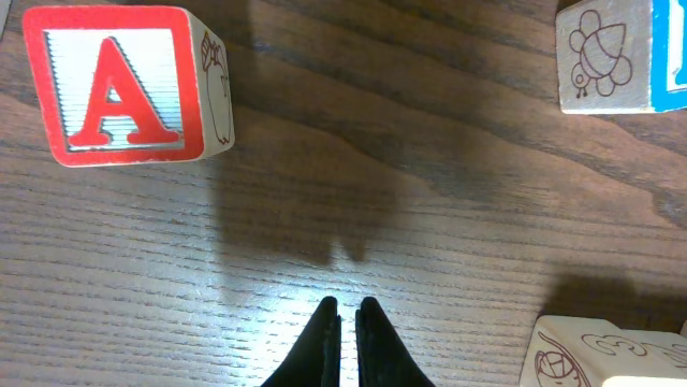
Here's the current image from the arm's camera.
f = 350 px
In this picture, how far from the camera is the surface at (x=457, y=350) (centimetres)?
Around 12.2 cm.
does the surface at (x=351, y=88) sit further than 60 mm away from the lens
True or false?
True.
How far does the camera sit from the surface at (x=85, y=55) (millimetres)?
Around 64 mm.
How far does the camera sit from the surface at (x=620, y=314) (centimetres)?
Around 12.6 cm.
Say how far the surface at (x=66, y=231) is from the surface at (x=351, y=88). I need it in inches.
Around 3.6 in.
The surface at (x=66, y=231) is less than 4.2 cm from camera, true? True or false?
False.
